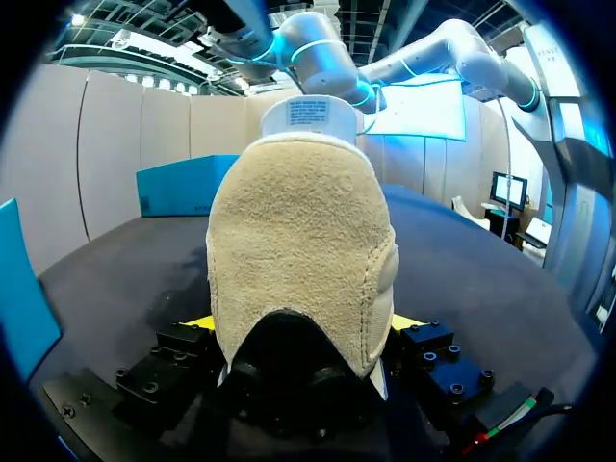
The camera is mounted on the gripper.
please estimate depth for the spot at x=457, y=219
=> 0.409 metres
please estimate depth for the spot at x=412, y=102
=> 1.406 metres
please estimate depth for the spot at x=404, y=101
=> 1.451 metres
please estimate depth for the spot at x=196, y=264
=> 0.228 metres
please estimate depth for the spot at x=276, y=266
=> 0.061 metres
